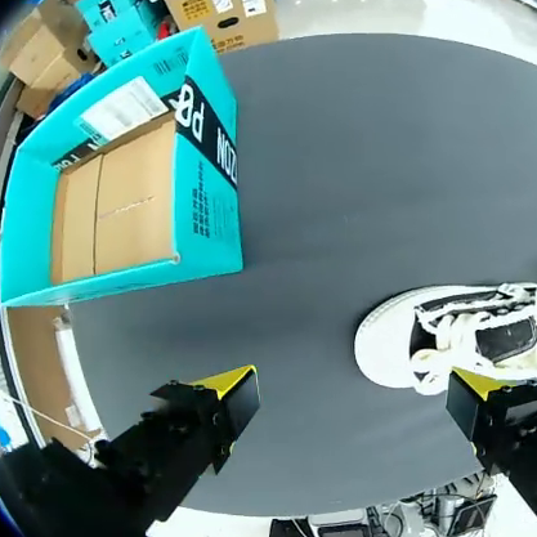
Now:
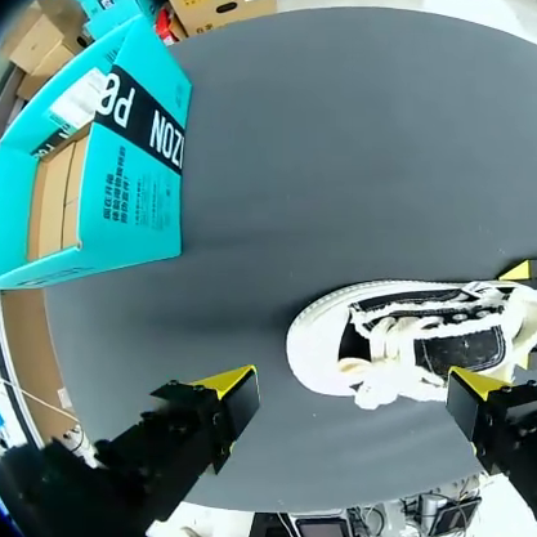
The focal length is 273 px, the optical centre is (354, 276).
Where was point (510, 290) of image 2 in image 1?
[534, 289]
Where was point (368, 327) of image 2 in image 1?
[434, 324]
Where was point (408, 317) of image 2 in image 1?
[464, 314]
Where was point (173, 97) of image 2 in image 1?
[227, 114]
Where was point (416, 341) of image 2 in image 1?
[477, 331]
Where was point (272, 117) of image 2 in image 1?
[325, 141]
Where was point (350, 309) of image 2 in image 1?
[415, 311]
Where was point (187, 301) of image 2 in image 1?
[251, 314]
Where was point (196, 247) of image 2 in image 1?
[259, 262]
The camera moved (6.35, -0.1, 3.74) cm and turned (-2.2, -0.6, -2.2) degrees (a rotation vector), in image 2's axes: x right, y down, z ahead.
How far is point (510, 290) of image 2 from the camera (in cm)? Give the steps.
Match in image 1: (534, 289)
Lens distortion: too large to triangulate
Estimated depth: about 22.5 cm
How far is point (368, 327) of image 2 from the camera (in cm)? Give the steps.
Match in image 1: (434, 324)
Lens distortion: small
Corrected for the turn = (434, 324) rotated by (2.2, 0.6, 2.2) degrees = (435, 316)
Parallax in x = 435 - 368 = 67 px
Pixels from centre = 435 - 354 = 81 px
Depth = (focal length * move right - pixels from centre * move ahead) / parallax = (273 * 6.35 - 81 * 3.74) / 67 = (1733.55 - 302.94) / 67 = 1430.61 / 67 = 21.4 cm
